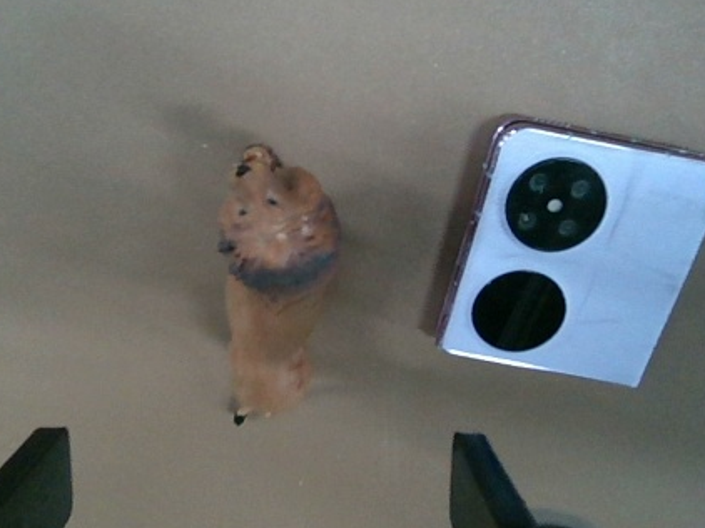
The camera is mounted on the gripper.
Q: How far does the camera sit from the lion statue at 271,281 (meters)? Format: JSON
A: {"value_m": 0.165}
